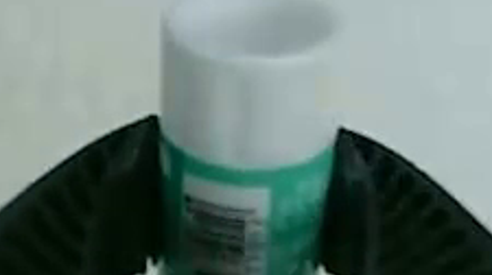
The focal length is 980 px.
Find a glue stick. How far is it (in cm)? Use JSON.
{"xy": [248, 105], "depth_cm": 11.7}
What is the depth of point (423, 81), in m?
0.335
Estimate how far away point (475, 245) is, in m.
0.110
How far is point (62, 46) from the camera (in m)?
0.319
